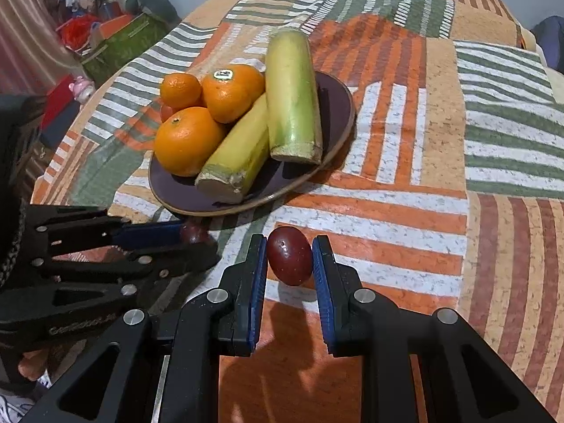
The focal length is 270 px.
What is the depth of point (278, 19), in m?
0.43
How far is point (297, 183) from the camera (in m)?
0.17
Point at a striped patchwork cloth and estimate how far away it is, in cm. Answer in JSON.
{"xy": [472, 193], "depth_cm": 14.6}
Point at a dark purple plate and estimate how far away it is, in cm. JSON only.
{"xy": [276, 179], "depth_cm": 18.5}
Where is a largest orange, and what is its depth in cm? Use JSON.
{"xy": [185, 141], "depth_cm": 19.7}
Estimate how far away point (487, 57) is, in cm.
21.6
